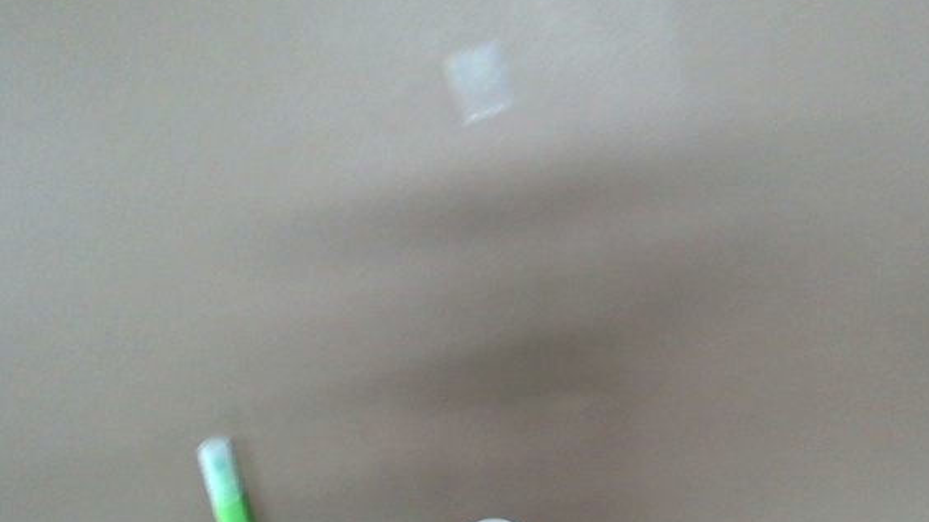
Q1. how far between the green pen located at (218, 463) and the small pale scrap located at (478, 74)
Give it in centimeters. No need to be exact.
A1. 25 centimeters

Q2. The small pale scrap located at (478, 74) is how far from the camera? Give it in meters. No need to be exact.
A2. 0.29 meters

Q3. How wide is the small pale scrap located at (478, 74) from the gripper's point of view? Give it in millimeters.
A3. 27 millimeters

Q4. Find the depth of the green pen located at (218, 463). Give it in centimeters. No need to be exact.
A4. 36 centimeters

